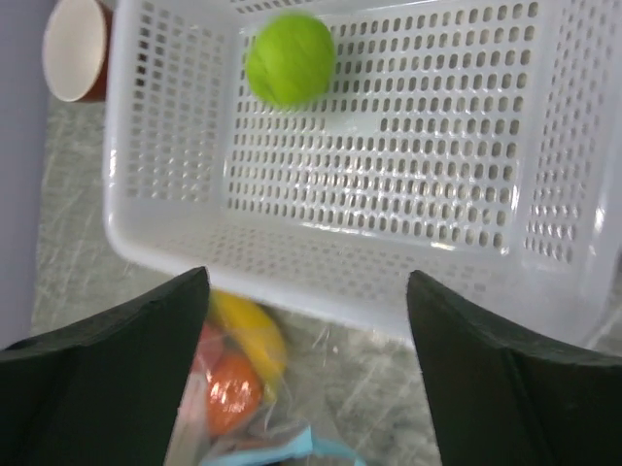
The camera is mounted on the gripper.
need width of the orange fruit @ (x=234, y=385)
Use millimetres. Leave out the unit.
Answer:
48
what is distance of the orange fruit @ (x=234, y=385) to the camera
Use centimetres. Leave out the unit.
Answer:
33.1
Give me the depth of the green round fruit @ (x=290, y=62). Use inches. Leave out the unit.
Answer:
11.1
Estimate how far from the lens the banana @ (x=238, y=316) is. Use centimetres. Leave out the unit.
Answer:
35.2
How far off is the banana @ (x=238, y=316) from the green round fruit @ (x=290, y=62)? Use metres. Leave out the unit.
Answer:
0.222
